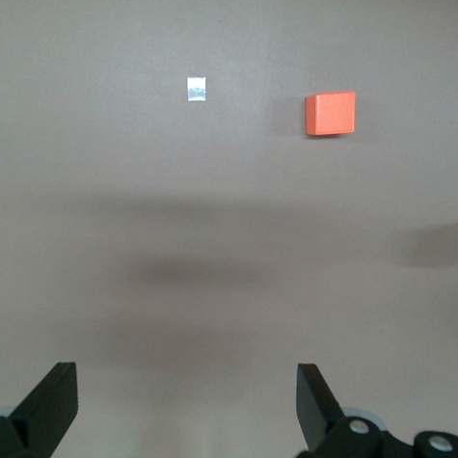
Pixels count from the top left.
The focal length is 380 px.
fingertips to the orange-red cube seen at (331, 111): 15.9 cm to the right, then 18.4 cm up, then 31.8 cm forward
